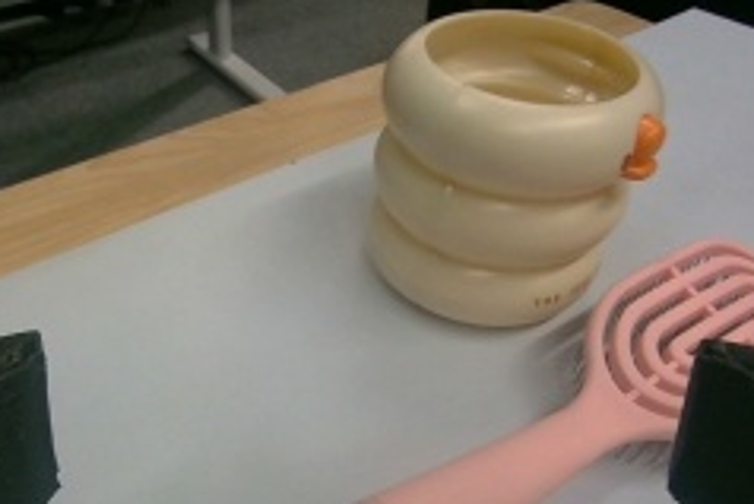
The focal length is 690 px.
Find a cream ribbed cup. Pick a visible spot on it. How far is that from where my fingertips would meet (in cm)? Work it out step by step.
Where the fingertips would meet: at (356, 389), depth: about 11.4 cm
Cream ribbed cup: at (511, 160), depth: about 22.9 cm
Ahead = object depth - fingertip depth = 22.9 - 11.4 = 11.5 cm
Right of the fingertips: about 6.2 cm
Down from the fingertips: about -6.9 cm
Straight-line distance = sqrt(ahead^2 + right^2 + down^2) = sqrt(11.5^2 + 6.2^2 + (-6.9)^2) = 14.8 cm
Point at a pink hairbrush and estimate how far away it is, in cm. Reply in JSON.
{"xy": [594, 404], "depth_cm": 23.2}
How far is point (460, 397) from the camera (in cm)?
26.5
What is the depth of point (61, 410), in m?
0.256
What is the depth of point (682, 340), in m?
0.245
